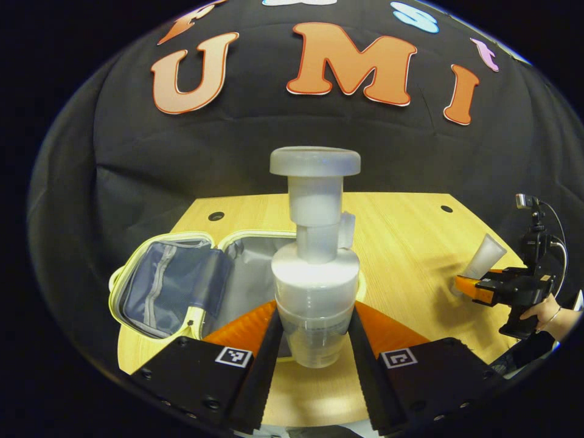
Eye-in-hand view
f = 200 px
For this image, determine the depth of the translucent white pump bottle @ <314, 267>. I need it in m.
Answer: around 0.09m
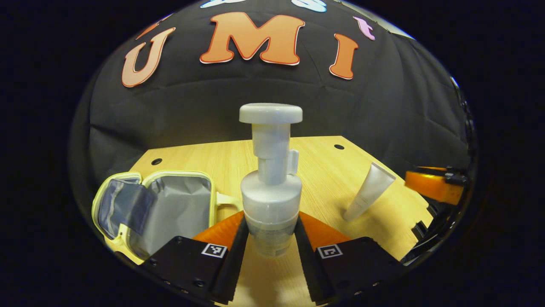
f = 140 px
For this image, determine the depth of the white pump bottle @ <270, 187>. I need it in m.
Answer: around 0.09m
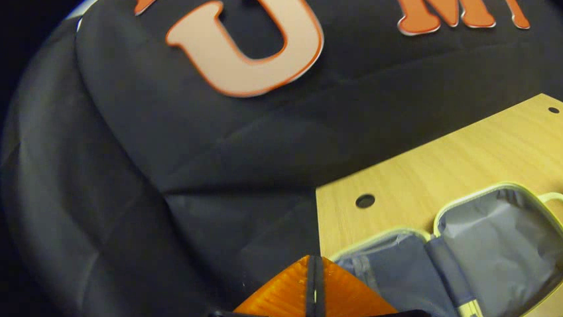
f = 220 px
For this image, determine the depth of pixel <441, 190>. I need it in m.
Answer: around 0.43m
